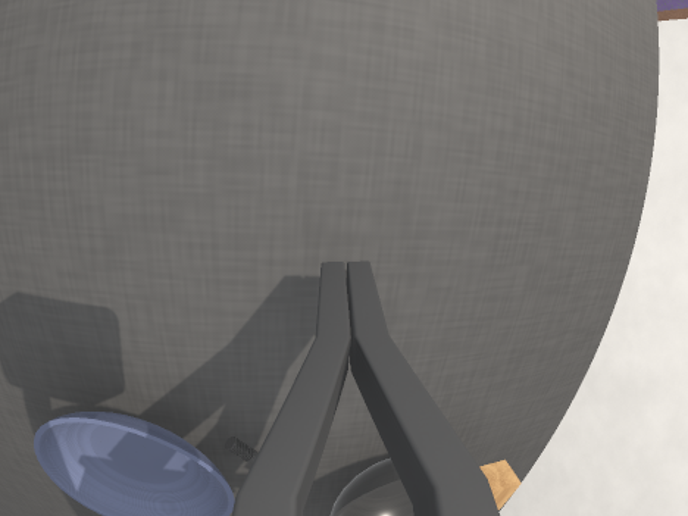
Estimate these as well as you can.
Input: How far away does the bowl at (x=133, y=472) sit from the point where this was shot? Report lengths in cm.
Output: About 16.2 cm.
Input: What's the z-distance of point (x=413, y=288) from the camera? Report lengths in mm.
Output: Close to 152 mm.
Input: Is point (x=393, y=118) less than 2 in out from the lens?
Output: No
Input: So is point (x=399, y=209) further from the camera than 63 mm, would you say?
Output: Yes
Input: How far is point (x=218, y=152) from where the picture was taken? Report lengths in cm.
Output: I'd say 11.5 cm.
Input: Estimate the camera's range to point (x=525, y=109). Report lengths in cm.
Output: 13.2 cm.
